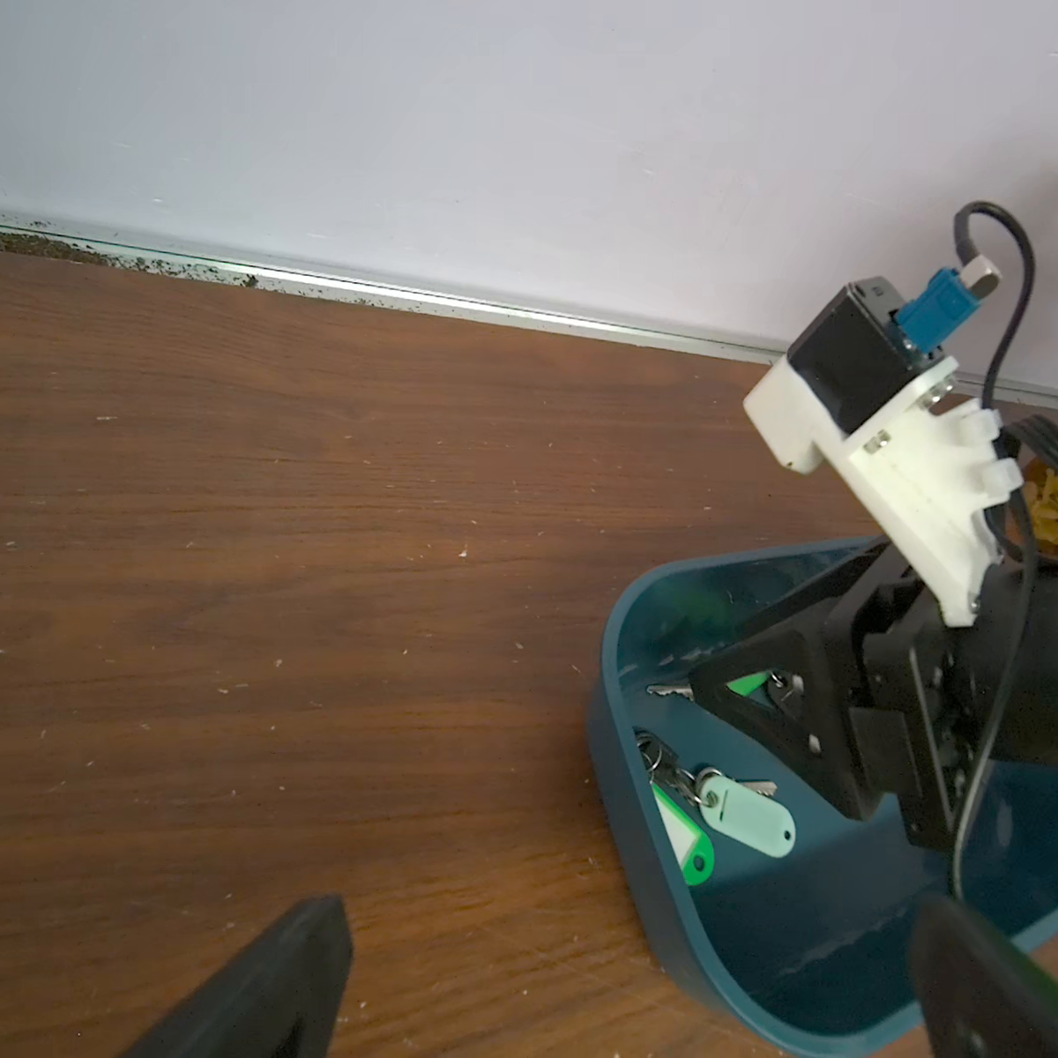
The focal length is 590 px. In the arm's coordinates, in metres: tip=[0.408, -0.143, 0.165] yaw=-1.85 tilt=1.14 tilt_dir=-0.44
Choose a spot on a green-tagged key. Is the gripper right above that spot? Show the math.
Green-tagged key: pixel (737, 809)
Going straight down, the gripper lands at: (477, 983)
Offset right in the picture ≈ 0.105 m
Offset up in the picture ≈ 0.063 m
Picture right, in the arm's axes = (cos(yaw), sin(yaw)) = (cos(-1.85), sin(-1.85)) = (-0.276, -0.961)
Picture up, in the arm's axes = (-sin(yaw), cos(yaw)) = (0.961, -0.276)
Move = offset right × picture right + offset up × picture up = 0.105 × (-0.276, -0.961) + 0.063 × (0.961, -0.276) = (0.032, -0.118) m
Target = tip + move = (0.408, -0.143) + (0.032, -0.118) = (0.440, -0.261) m
Length of the move = √(0.032² + (-0.118)²) = 0.122 m
Lined up (within 0.02 m)? 0.122 ≥ 0.02, so no
